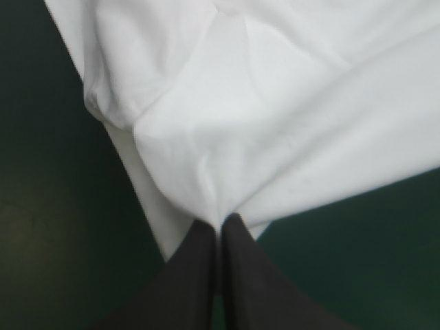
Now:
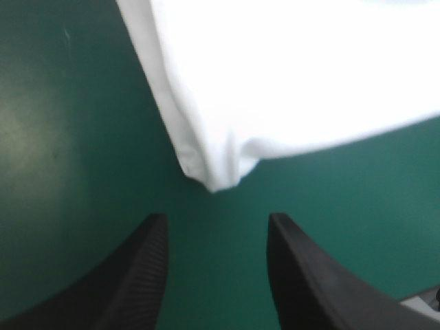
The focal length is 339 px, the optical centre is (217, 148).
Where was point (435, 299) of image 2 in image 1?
out of view
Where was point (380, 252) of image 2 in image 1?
out of view
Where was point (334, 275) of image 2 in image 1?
on the gripper
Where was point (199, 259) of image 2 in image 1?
out of view
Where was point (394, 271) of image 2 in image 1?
out of view
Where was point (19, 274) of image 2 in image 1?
out of view
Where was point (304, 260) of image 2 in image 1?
on the gripper
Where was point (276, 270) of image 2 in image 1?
on the gripper
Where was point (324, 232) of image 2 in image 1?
out of view
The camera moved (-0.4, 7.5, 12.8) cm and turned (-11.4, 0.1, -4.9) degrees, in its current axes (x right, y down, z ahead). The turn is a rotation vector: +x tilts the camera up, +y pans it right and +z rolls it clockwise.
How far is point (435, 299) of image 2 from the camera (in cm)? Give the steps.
In image 1: out of view, so can't triangulate
Estimated depth ≈ 18.7 cm
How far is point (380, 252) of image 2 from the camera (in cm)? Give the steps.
In image 1: out of view, so can't triangulate
Estimated depth ≈ 17.4 cm
